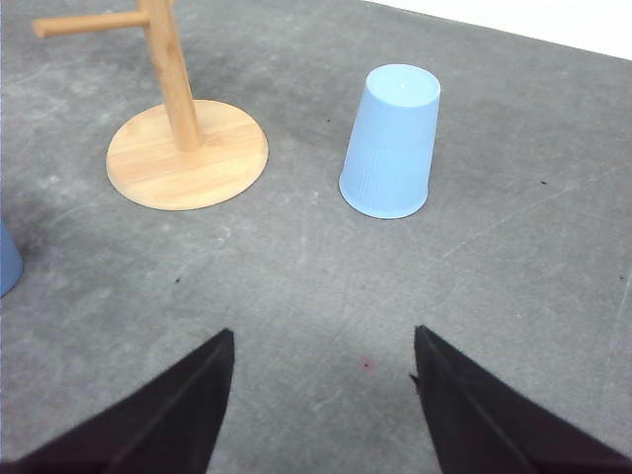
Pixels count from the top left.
Prompt: the depth at the upside-down cup at <392, 141>?
Response: Approximately 13.5 inches.

Prompt: Tell me the distance from the viewpoint to the spot at <227, 77>.
Response: Depth: 20.8 inches.

Prompt: Looking at this photo, would you say the spot at <167, 187> is nearer to the camera than the spot at <167, 35>?
Response: No

Prompt: How far apart, point to point, are the spot at <530, 87> and the upside-down cup at <392, 141>?
Response: Straight line: 11.5 inches.

Prompt: Give an estimate of the distance between the grey table at <514, 296> and the spot at <525, 429>.
Response: Around 11.7 inches.

Prompt: Could you check if the spot at <530, 87> is closer to the camera than 30 inches?
Response: Yes

Prompt: The grey table at <514, 296> — depth?
Response: Its depth is about 13.8 inches.

Prompt: The spot at <288, 52> is it farther from camera than the spot at <102, 297>?
Response: Yes

